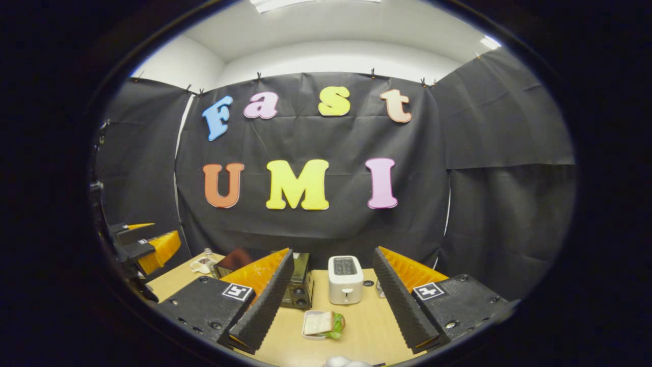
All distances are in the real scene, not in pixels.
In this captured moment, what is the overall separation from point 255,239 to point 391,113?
1.19m

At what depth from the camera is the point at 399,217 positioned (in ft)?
2.73

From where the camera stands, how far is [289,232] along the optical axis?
0.86 metres

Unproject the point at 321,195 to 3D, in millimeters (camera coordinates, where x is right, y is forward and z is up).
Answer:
(-35, 877, -52)

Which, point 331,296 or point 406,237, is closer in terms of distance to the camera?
point 331,296

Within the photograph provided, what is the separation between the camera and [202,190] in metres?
0.86

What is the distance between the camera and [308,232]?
86.0cm

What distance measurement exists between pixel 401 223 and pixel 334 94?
3.147 ft

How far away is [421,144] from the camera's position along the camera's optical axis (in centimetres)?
82.9

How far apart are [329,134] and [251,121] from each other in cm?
51.8

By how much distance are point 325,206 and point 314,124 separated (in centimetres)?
52.9

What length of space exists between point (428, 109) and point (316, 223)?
1111 millimetres

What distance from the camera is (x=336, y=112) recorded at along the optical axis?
863 mm

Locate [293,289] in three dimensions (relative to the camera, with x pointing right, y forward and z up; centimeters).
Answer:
(-10.9, 41.3, -36.4)

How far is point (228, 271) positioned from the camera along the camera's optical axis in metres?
0.42

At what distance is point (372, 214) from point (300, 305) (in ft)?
2.02

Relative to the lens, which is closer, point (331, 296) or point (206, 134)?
point (331, 296)

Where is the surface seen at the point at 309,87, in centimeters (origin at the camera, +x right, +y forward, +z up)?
(-11.4, 86.1, 72.5)

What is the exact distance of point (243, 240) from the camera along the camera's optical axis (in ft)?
2.84

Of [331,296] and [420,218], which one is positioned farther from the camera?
[420,218]

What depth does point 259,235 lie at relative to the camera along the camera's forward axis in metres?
0.87
